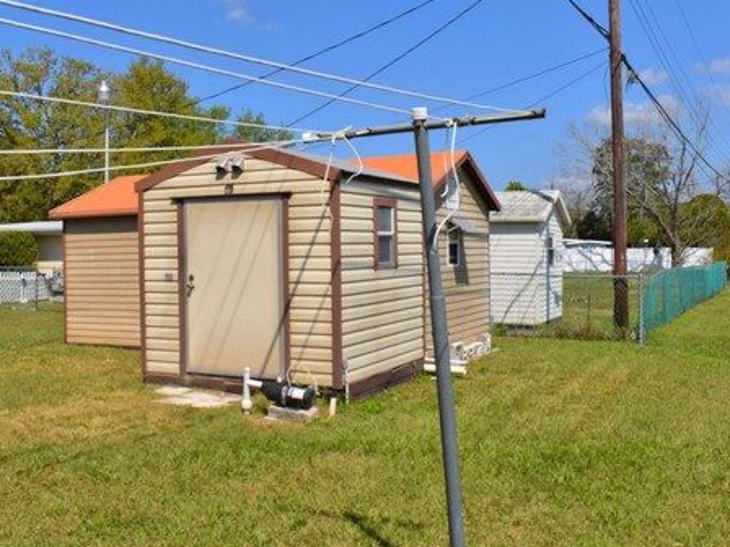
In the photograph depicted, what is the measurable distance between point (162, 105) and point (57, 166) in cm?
639

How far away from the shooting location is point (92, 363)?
9.97 m

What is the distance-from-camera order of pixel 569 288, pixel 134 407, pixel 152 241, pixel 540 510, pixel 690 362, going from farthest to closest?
pixel 569 288 > pixel 690 362 > pixel 152 241 > pixel 134 407 > pixel 540 510

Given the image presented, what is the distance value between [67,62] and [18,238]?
16747 mm

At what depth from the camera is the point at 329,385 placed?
297 inches

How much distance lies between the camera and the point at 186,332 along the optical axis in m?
8.24

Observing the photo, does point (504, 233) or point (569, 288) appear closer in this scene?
point (504, 233)

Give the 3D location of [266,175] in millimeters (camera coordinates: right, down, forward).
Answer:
(-1060, -1058, 7839)

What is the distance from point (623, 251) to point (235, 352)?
8.79 metres

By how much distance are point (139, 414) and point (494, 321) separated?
9854 millimetres

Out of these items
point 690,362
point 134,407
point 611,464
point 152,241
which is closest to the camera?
point 611,464

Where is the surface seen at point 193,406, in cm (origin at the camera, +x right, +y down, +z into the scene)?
(-172, 133, 727)

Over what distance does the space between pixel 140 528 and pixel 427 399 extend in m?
4.24

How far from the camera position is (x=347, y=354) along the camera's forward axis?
766 centimetres

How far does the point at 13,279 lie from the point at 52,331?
910 cm

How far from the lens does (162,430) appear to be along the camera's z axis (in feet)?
20.5

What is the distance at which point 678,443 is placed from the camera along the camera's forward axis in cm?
605

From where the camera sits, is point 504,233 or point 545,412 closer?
point 545,412

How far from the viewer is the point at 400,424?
6603mm

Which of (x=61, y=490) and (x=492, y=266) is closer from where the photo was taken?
(x=61, y=490)

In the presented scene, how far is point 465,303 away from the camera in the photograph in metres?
11.9

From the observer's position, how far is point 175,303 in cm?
837

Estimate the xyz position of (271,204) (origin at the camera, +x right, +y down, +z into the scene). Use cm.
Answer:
(-100, -74, 779)
